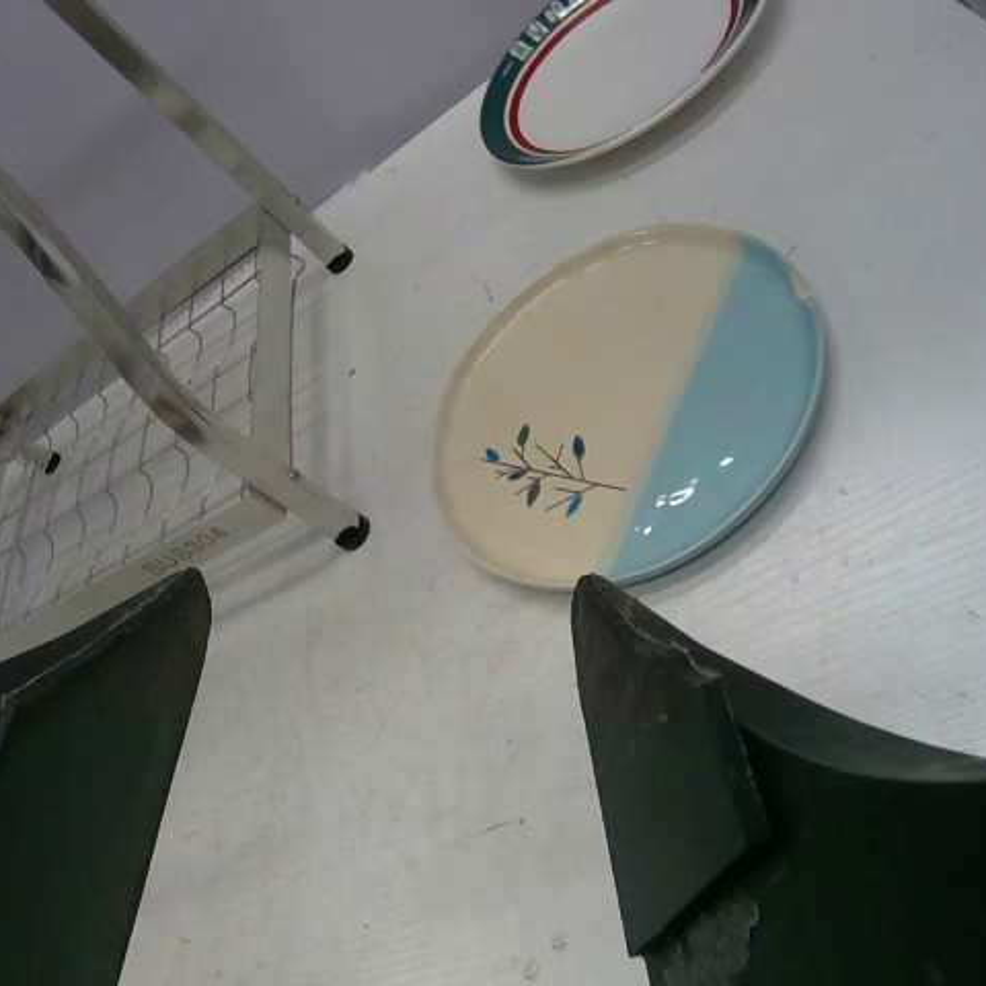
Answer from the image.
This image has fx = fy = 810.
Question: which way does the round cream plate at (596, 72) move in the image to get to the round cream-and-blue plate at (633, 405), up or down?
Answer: down

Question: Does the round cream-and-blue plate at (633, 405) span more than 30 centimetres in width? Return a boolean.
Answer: false

